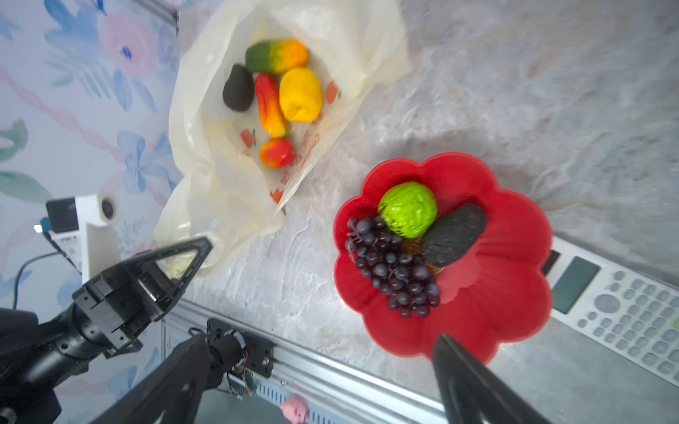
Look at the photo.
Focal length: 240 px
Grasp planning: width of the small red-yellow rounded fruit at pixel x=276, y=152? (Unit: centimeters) It measures about 6 cm.
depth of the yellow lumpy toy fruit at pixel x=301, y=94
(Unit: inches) The depth is 15 in.
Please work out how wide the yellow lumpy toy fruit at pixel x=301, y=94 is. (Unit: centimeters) Somewhere near 7 cm.
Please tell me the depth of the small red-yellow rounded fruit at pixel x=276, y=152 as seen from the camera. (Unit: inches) It's about 17 in away.
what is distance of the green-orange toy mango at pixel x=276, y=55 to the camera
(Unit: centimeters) 42 cm, roughly.
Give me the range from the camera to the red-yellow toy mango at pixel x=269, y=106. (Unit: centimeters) Approximately 43 cm.
